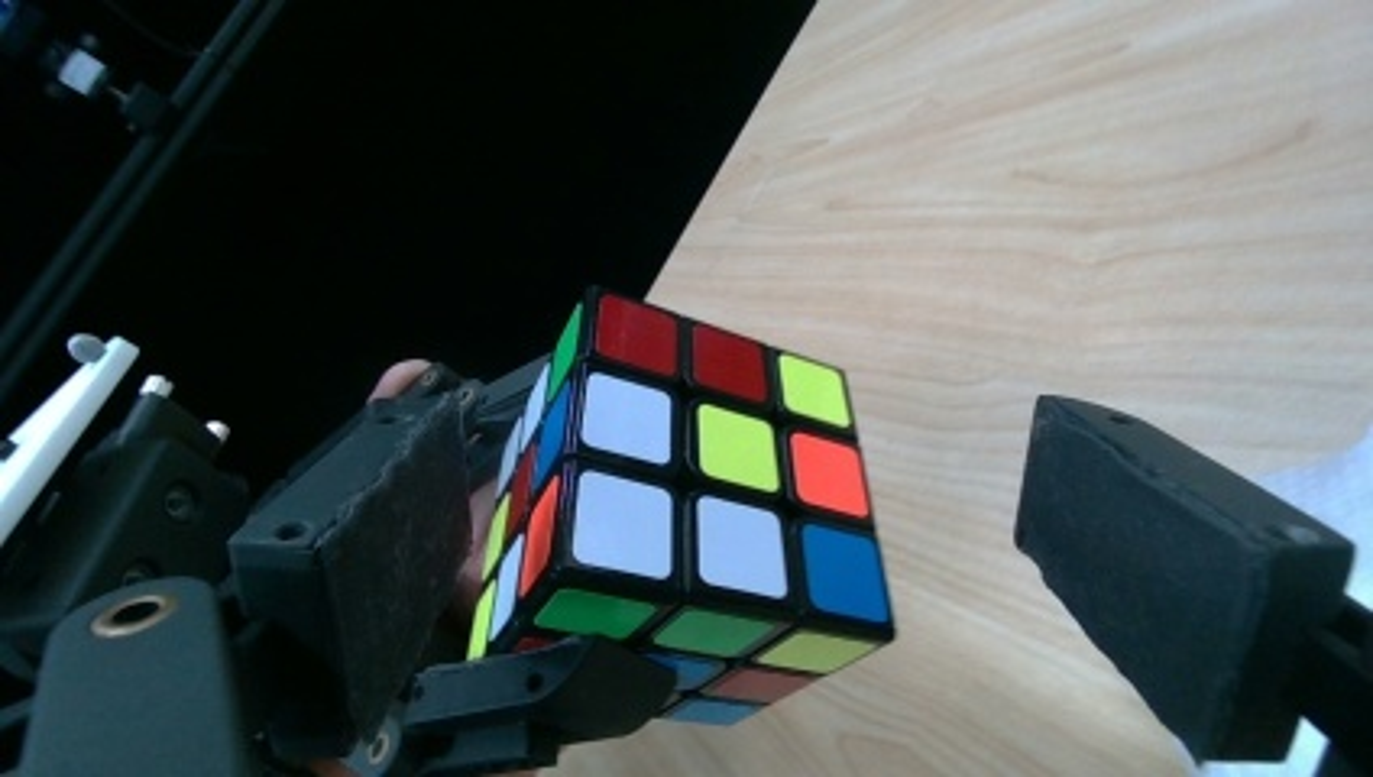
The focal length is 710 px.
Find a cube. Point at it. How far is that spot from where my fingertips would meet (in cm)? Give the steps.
Where the fingertips would meet: at (740, 429), depth ≈ 11.2 cm
Cube: at (684, 539), depth ≈ 10.2 cm
Forward = object depth - fingertip depth = 10.2 - 11.2 = -1.0 cm
Right of the fingertips ≈ -0.9 cm
Down from the fingertips ≈ 1.5 cm
Total distance = √(forward² + right² + down²) = √((-1.0)² + (-0.9)² + 1.5²) = 2.0 cm
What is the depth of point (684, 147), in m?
1.043
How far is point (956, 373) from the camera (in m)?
0.260
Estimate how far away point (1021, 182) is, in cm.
28.3
